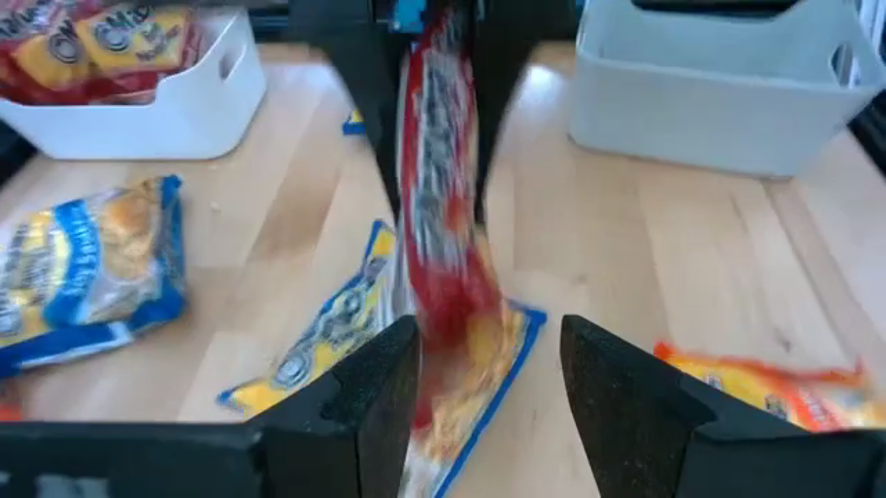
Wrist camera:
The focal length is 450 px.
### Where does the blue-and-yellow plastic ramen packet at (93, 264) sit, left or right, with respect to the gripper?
left

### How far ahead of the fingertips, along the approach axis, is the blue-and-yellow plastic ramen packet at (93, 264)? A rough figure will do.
about 17 centimetres

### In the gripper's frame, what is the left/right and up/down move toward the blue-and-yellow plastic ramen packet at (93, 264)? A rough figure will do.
left: 24 centimetres; down: 5 centimetres

